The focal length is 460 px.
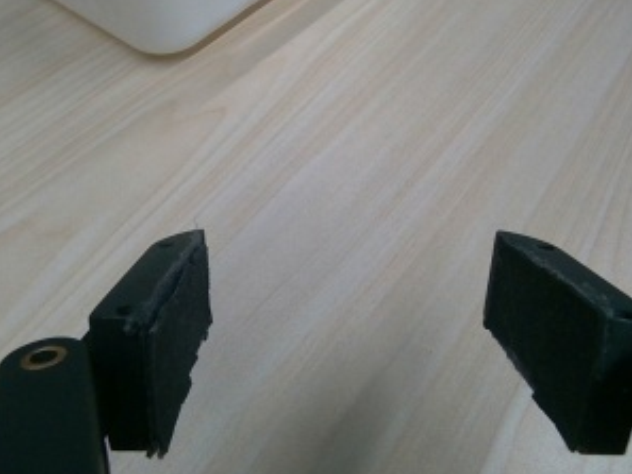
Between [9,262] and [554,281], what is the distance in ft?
0.569

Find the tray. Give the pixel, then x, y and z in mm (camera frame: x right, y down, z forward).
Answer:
(167, 11), at (-66, -100, 201)

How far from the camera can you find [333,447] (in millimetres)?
134

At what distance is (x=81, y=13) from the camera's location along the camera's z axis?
0.229 m

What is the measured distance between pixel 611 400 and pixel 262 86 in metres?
0.181

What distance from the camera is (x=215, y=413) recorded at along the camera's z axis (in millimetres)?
138

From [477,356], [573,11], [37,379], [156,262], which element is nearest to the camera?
[37,379]

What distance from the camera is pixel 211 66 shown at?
0.217 m

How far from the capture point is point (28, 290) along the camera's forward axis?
159mm

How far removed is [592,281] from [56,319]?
15.5 cm

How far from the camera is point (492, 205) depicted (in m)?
0.177

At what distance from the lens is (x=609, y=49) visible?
0.222 metres

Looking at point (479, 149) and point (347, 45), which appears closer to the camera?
point (479, 149)

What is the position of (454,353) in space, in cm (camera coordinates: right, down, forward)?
(4.4, 3.7, 14.8)

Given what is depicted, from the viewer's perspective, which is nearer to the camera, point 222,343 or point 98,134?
point 222,343

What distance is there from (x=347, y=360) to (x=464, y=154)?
98 mm

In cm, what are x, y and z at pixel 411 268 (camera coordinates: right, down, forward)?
(3.3, 1.1, 16.3)

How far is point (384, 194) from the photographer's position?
0.587 feet
